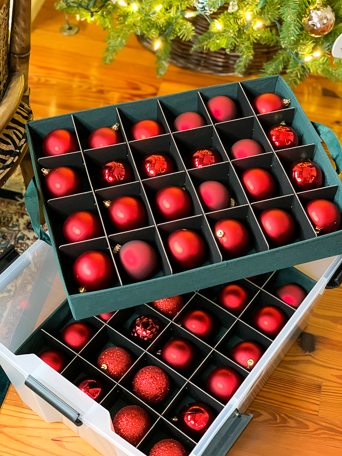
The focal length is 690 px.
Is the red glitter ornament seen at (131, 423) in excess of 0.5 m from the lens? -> Yes.
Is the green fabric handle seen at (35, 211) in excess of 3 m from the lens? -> No.
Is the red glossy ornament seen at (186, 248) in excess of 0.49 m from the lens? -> Yes.
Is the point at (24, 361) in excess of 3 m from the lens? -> No.
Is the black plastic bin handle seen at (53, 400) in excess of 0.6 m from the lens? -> Yes.
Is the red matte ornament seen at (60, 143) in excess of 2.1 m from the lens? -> No.
